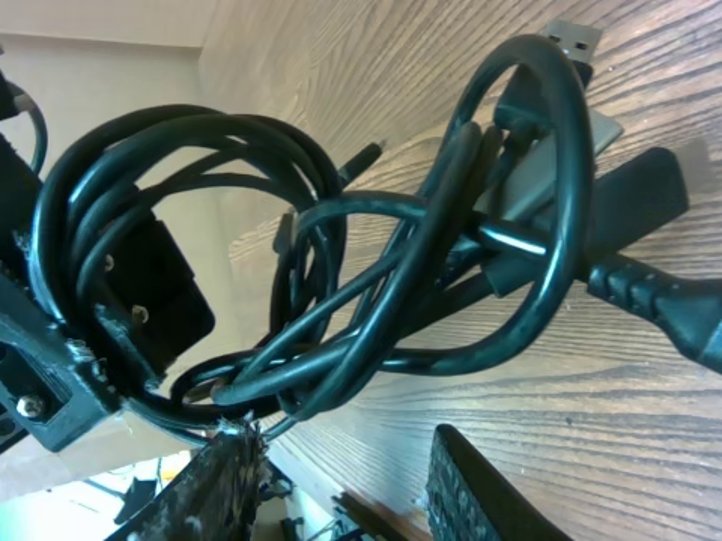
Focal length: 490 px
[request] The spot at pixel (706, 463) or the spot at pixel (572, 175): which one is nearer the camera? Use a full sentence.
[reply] Between the spot at pixel (706, 463) and the spot at pixel (572, 175), the one that comes first in depth is the spot at pixel (572, 175).
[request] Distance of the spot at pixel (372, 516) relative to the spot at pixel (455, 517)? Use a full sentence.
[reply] The spot at pixel (455, 517) and the spot at pixel (372, 516) are 0.526 meters apart.
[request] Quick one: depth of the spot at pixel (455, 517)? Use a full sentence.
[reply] The estimated depth of the spot at pixel (455, 517) from the camera is 0.076 meters.
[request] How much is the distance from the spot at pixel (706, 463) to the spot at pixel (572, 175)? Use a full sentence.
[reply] From the spot at pixel (706, 463) to the spot at pixel (572, 175) it is 0.212 meters.
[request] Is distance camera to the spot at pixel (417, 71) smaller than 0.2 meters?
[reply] no
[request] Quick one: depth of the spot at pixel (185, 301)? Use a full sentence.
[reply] The spot at pixel (185, 301) lies at roughly 0.188 meters from the camera.
